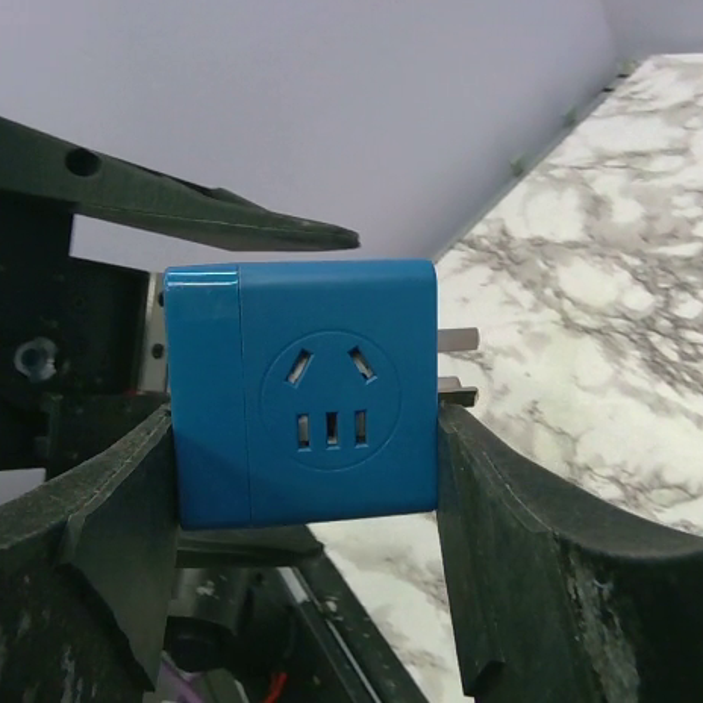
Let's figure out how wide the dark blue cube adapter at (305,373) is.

Roughly 5.6cm.

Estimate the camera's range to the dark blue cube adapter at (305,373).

Roughly 12.6cm.

